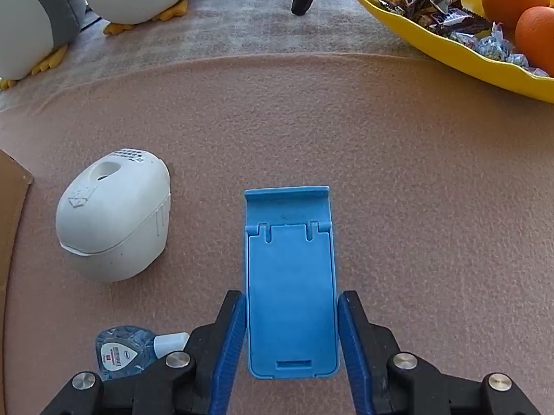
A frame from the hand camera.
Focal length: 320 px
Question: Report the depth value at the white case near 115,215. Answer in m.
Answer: 0.127 meters or so.

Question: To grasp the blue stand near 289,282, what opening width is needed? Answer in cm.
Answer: 3.5 centimeters or so.

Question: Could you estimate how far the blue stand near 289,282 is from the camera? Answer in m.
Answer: I'd say 0.121 meters.

